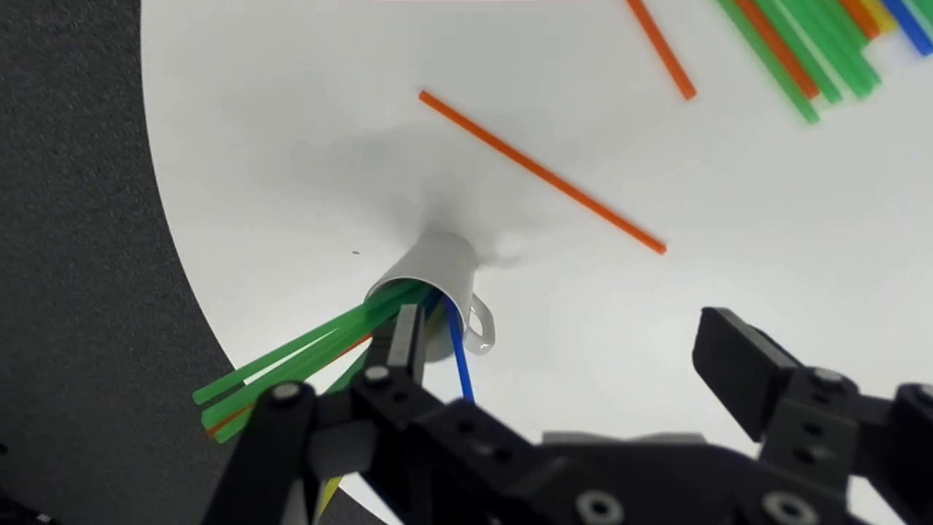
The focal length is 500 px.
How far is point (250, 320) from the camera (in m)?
0.597
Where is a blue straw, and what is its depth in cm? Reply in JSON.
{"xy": [448, 303], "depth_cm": 41.3}
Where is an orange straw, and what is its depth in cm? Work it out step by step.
Position in the image: (426, 97)
Edge pixels: (419, 94), (665, 251)
Apparent size = sqrt((665 - 419)**2 + (251 - 94)**2) = 292 px
Actual size ~ 25.3 cm
Distance = focal length * actual size / apparent size = 500 * 25.3 / 292 = 43.3 cm
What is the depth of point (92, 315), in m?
1.829
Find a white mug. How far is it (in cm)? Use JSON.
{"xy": [439, 263], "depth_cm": 41.1}
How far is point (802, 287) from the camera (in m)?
0.432
